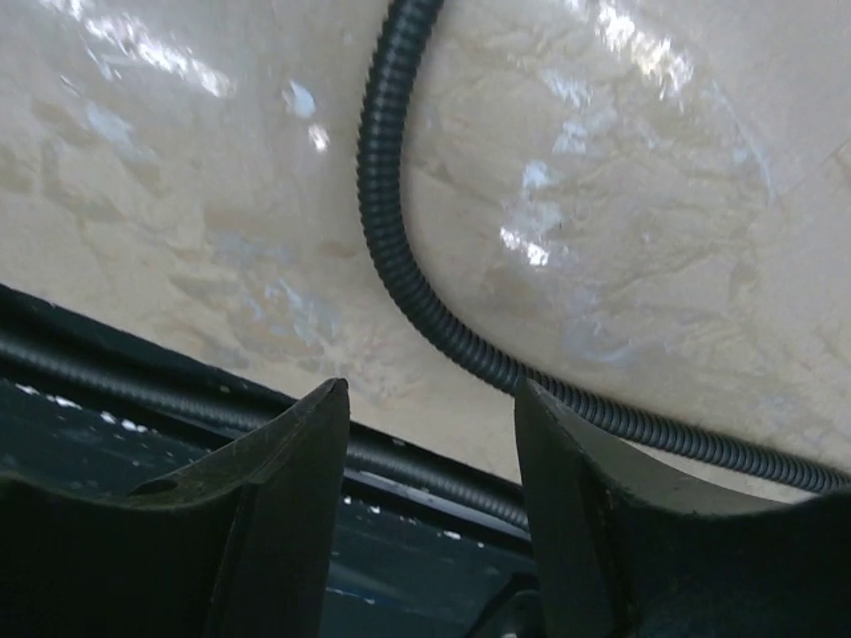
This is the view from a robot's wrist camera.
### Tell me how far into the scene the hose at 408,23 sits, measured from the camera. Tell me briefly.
Around 14.0 cm.

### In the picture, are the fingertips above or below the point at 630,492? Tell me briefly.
The fingertips appear above the point at 630,492 in the picture.

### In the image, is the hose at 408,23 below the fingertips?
No.

